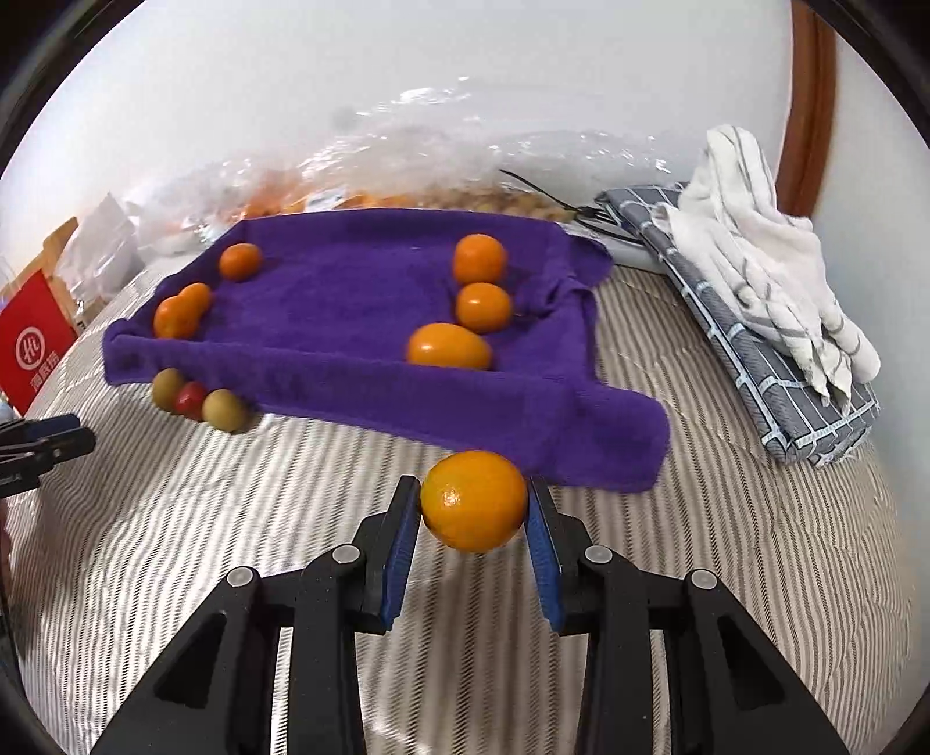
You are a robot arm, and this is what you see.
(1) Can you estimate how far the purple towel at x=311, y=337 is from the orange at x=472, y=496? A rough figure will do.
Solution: 169 millimetres.
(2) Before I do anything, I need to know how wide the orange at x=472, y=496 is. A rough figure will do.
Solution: 32 millimetres.
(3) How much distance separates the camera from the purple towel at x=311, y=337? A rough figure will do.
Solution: 215 millimetres.
